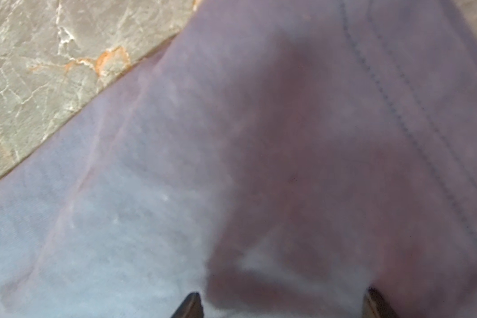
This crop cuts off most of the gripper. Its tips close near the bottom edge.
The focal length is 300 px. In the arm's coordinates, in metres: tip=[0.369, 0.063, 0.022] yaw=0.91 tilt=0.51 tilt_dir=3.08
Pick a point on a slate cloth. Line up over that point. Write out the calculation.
Slate cloth: pixel (317, 153)
Spot straight below the gripper: (281, 298)
Offset right in the picture ≈ 0.012 m
Offset up in the picture ≈ 0.046 m
Picture right, in the arm's axes = (cos(yaw), sin(yaw)) = (cos(0.91), sin(0.91)) = (0.614, 0.790)
Picture up, in the arm's axes = (-sin(yaw), cos(yaw)) = (-0.790, 0.614)
Move = offset right · picture right + offset up · picture up = 0.012 · (0.614, 0.790) + 0.046 · (-0.790, 0.614) = (-0.029, 0.038) m
New position = tip + move = (0.369, 0.063) + (-0.029, 0.038) = (0.340, 0.101) m
Distance to move = √((-0.029)² + 0.038²) = 0.048 m
Lined up before moving (within 0.02 m)? 0.048 ≥ 0.02, so no
